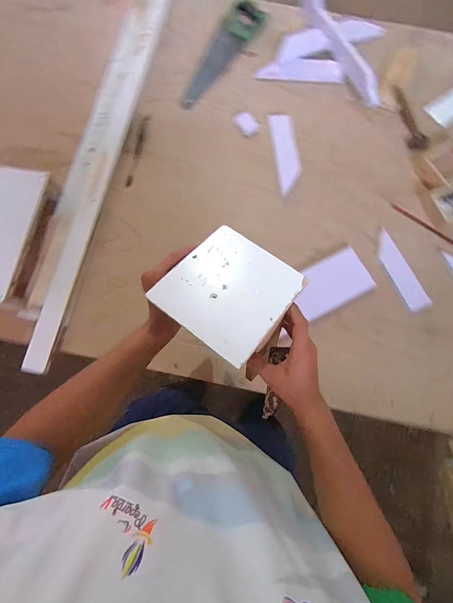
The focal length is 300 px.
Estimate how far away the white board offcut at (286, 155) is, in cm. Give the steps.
Edge pixels: (274, 114), (288, 193)
Real size ~ 22.5 cm
Apparent size = sqrt((288 - 274)**2 + (193 - 114)**2) = 80 px
Distance = focal length * real size / apparent size = 300 * 22.5 / 80 = 84.4 cm
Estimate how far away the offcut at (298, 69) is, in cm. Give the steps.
Edge pixels: (256, 72), (343, 76)
Real size ~ 26.5 cm
Apparent size = sqrt((343 - 256)**2 + (76 - 72)**2) = 87 px
Distance = focal length * real size / apparent size = 300 * 26.5 / 87 = 91.4 cm
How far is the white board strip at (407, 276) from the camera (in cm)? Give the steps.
Edge pixels: (379, 235), (426, 308)
Real size ~ 21.8 cm
Apparent size = sqrt((426 - 379)**2 + (308 - 235)**2) = 87 px
Distance = focal length * real size / apparent size = 300 * 21.8 / 87 = 75.2 cm
